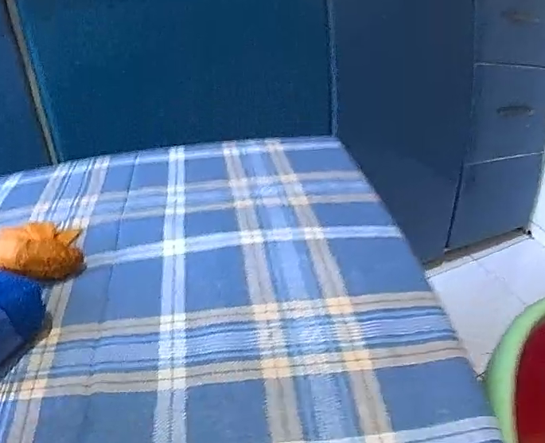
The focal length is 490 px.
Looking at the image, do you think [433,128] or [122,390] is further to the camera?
[433,128]

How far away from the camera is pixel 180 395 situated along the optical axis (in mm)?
198

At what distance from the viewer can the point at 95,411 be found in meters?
0.19

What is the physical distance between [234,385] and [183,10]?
0.59 m

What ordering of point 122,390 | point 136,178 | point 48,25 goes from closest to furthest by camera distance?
1. point 122,390
2. point 136,178
3. point 48,25

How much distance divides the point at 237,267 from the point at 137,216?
0.312 feet

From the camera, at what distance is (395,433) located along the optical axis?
184mm

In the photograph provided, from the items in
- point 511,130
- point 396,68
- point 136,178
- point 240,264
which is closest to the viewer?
point 240,264

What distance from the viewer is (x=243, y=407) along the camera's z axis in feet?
0.64

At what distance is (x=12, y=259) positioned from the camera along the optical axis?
25.4 centimetres

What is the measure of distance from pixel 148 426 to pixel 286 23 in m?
0.68

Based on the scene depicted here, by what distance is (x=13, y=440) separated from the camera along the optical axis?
0.17 metres

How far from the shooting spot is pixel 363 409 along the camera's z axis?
19.4 centimetres

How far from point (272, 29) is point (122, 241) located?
53.4 cm

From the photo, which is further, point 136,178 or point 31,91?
point 31,91

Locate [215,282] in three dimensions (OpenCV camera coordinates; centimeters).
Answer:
(-3.2, 3.4, 26.7)

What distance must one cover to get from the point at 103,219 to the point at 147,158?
0.11 metres

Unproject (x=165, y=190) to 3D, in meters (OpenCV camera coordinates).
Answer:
(-0.080, -0.024, 0.367)

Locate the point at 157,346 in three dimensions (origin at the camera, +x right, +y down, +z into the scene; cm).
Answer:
(-5.5, 6.0, 22.4)

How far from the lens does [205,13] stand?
0.66 m

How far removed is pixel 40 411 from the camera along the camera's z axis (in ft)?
0.61

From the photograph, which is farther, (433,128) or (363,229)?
(433,128)

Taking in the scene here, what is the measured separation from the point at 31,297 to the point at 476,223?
1194mm
